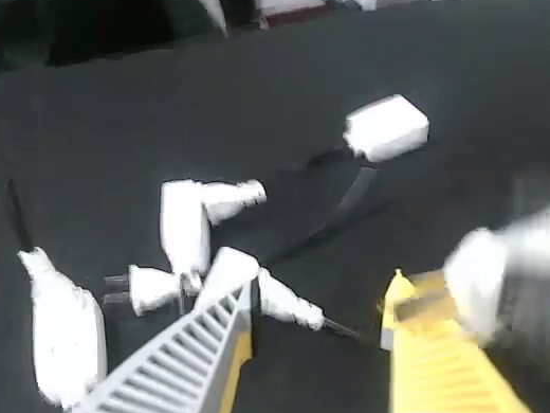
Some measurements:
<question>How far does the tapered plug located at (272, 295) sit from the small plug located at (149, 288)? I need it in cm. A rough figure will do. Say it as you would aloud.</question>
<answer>eight centimetres</answer>
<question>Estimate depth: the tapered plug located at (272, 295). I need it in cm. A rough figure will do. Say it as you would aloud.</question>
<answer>twenty-seven centimetres</answer>
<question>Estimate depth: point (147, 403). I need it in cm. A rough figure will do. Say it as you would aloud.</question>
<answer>eight centimetres</answer>
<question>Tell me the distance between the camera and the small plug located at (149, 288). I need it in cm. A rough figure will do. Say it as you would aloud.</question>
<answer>twenty-nine centimetres</answer>
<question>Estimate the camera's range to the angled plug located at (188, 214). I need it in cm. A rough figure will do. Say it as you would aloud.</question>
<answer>thirty-one centimetres</answer>
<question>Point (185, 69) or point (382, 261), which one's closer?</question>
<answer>point (382, 261)</answer>
